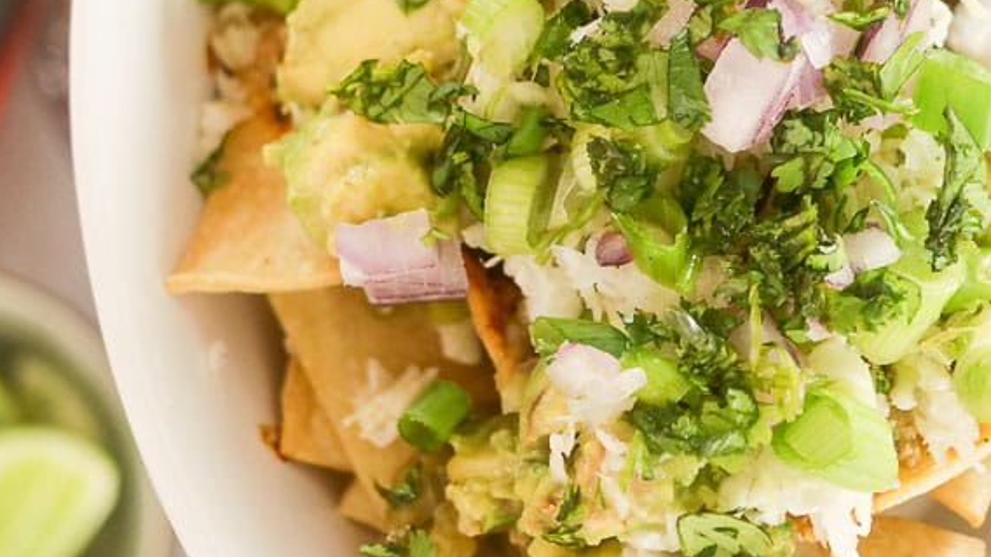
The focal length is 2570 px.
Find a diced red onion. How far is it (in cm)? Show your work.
Location: (398, 259)
Edges: (332, 243), (468, 276)
Size in pixels = sqrt((468 - 332)**2 + (276 - 243)**2) = 140 px
Physical size ~ 1.9 cm
Distance = focal length * physical size / size in pixels = 2570 * 1.9 / 140 = 34.9 cm
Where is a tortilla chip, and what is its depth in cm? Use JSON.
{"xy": [351, 381], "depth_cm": 37.5}
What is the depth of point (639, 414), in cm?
33.7
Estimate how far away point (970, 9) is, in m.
0.353
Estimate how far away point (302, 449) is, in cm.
37.9
